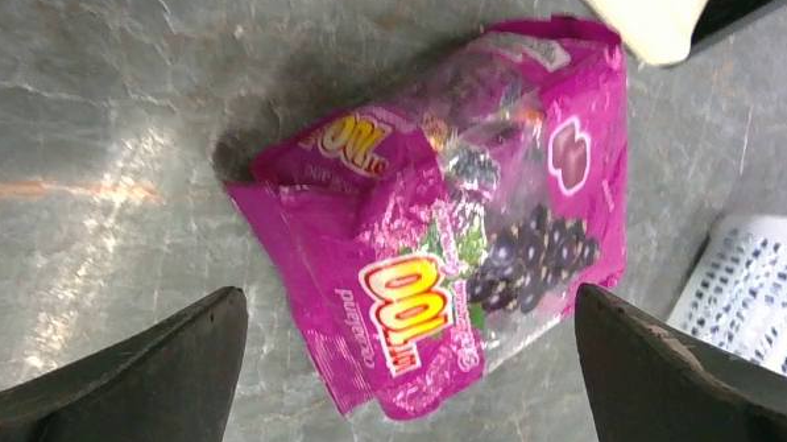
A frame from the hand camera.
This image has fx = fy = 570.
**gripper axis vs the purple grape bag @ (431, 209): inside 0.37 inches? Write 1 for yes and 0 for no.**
0

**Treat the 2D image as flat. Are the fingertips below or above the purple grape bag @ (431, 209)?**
In the 2D image, the fingertips are below the purple grape bag @ (431, 209).

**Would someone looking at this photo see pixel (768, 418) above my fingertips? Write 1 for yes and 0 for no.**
0.

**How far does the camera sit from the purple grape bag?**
About 7.6 inches from the camera.

